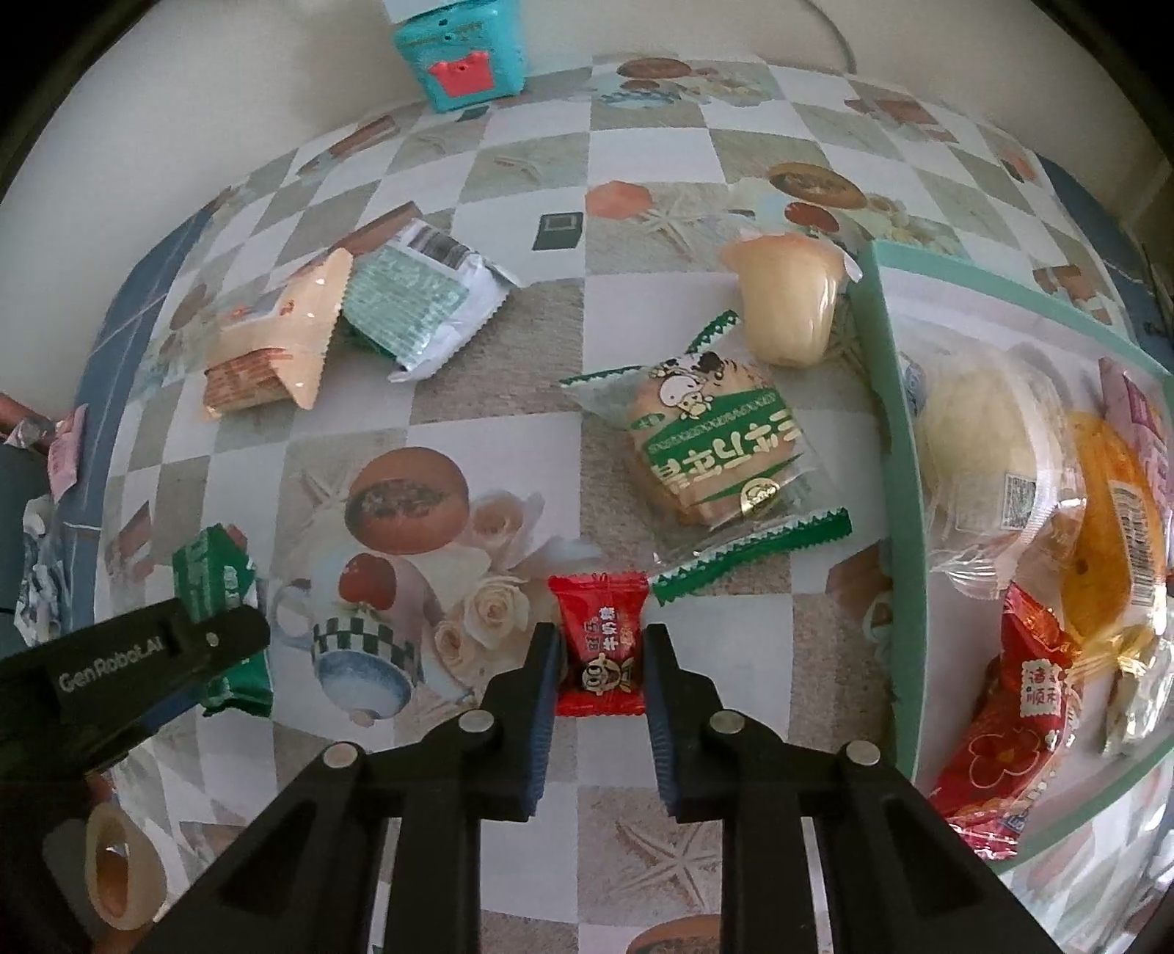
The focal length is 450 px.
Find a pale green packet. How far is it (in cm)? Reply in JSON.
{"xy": [735, 485], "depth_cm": 11.8}
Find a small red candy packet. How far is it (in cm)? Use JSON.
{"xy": [601, 607], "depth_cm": 12.1}
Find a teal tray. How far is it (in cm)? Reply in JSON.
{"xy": [874, 326], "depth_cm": 12.2}
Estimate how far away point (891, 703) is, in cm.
11.3
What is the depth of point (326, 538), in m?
0.154
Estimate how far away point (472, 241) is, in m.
0.174
